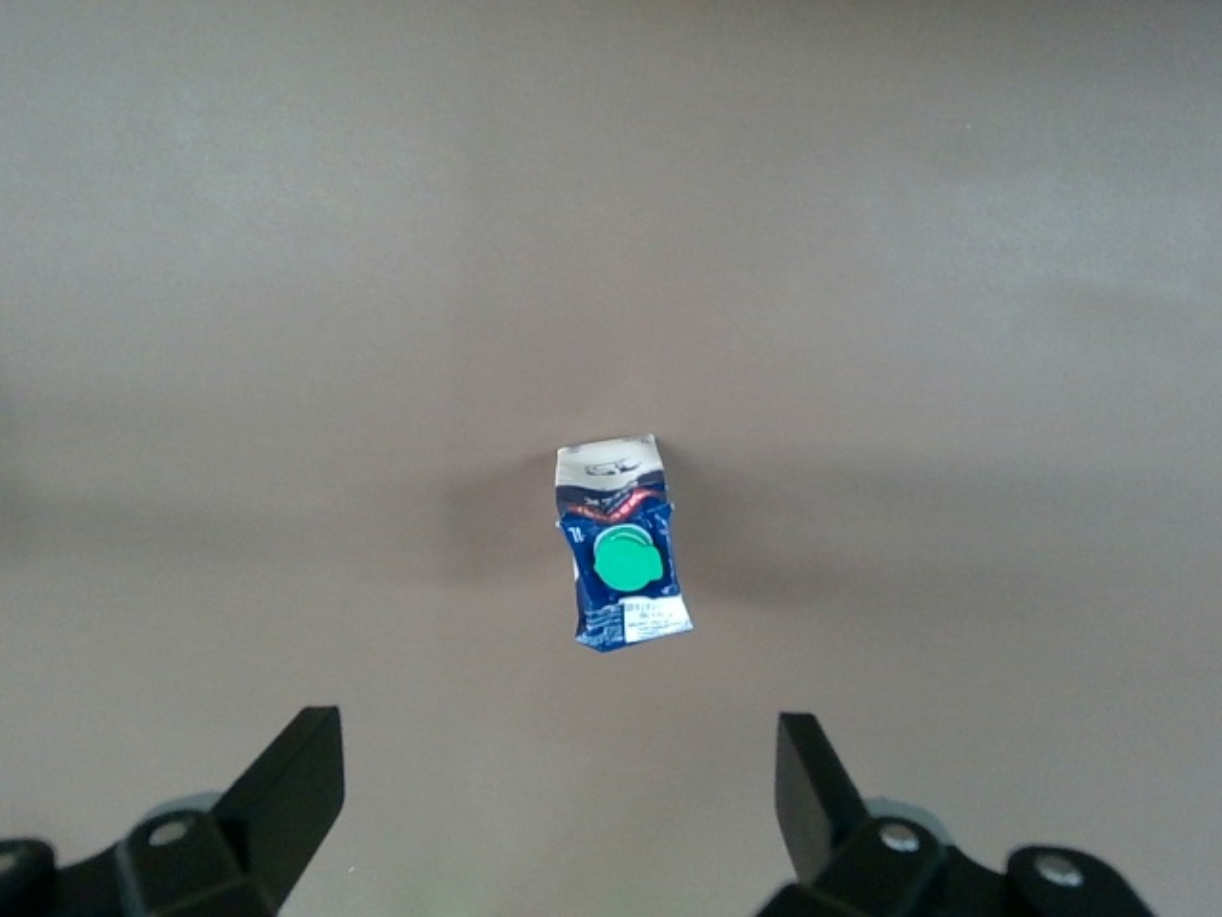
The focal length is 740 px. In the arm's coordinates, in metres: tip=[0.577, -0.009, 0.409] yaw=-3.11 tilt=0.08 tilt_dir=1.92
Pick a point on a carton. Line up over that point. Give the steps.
Carton: pixel (621, 545)
Spot straight below the gripper: (581, 436)
Error right in the picture ≈ 0.021 m
Error up in the picture ≈ -0.026 m
Picture right, in the arm's axes = (cos(yaw), sin(yaw)) = (cos(-3.11), sin(-3.11)) = (-1.000, -0.032)
Picture up, in the arm's axes = (-sin(yaw), cos(yaw)) = (0.032, -1.000)
Move = error right × picture right + error up × picture up = 0.021 × (-1.000, -0.032) + (-0.026) × (0.032, -1.000) = (-0.022, 0.025) m
New position = tip + move = (0.577, -0.009) + (-0.022, 0.025) = (0.555, 0.016) m
Distance to move = √((-0.022)² + 0.025²) = 0.033 m
Lined up already (within 0.02 m)? 0.033 ≥ 0.02, so no
